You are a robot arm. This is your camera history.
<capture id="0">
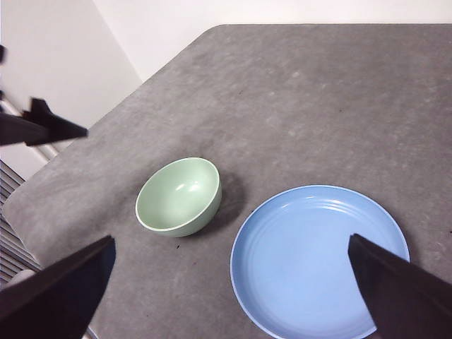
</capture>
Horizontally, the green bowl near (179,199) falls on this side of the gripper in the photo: left
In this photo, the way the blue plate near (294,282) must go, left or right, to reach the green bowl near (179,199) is left.
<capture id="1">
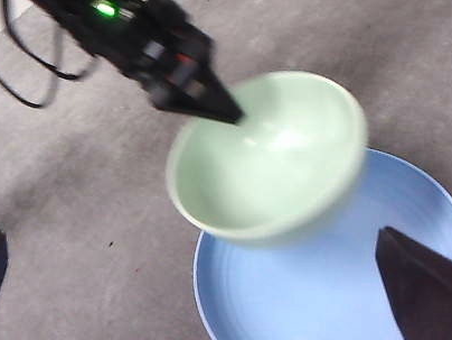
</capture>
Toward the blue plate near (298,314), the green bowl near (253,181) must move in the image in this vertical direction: down.
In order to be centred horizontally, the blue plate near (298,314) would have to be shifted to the left.
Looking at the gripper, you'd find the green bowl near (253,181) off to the right in this shot.
